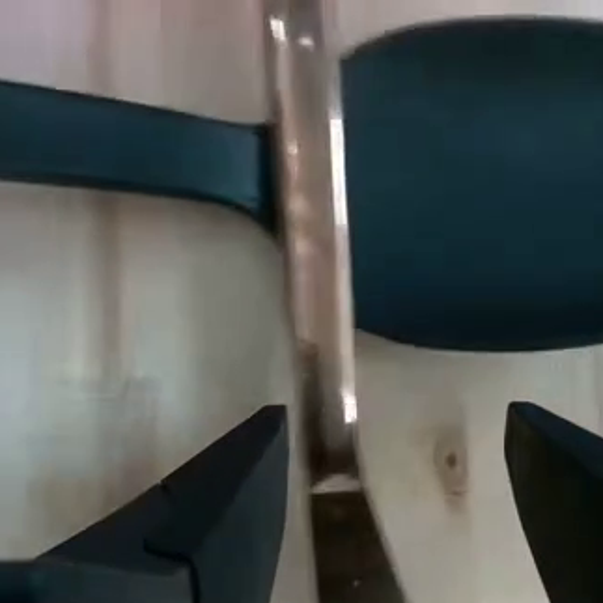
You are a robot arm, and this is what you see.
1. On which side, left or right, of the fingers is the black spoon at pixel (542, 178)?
My answer: right.
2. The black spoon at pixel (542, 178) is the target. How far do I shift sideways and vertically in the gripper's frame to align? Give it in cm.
Go 2.7 cm right and 4.2 cm up.
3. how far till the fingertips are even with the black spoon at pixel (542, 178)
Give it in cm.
Roughly 2.6 cm ahead of the tips.
